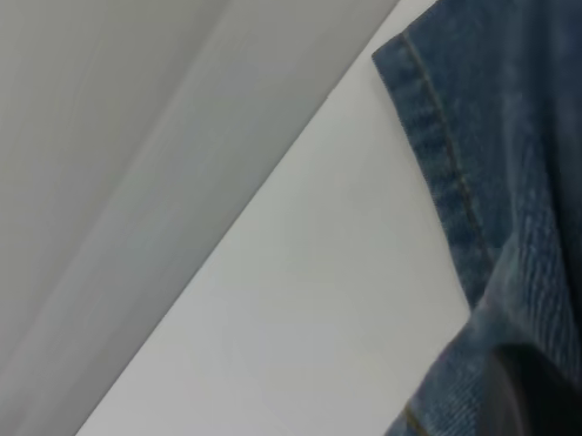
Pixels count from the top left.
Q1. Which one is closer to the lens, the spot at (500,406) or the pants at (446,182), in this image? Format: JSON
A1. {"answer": "spot at (500,406)"}

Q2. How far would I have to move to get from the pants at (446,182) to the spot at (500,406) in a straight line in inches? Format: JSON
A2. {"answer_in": 7.3}

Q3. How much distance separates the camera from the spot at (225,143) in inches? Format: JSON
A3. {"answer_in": 14.9}

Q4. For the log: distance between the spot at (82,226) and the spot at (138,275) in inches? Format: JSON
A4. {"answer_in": 1.7}

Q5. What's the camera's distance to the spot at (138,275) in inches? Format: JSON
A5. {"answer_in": 16.2}

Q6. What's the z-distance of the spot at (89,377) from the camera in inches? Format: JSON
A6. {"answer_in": 17.0}

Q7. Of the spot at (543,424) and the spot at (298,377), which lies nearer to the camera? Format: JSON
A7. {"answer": "spot at (543,424)"}

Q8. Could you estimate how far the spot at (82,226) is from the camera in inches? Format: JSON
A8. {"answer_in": 16.0}

